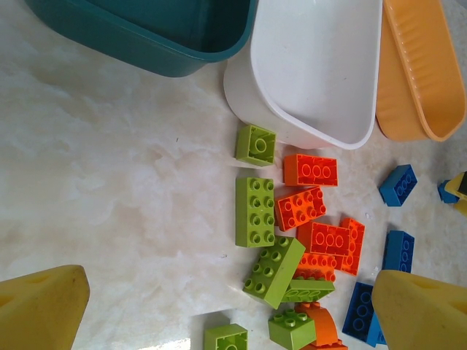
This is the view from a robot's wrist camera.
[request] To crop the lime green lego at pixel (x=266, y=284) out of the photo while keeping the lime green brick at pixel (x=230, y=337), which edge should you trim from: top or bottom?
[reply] top
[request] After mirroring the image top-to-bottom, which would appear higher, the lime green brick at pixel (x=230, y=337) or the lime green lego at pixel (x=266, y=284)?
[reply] the lime green brick
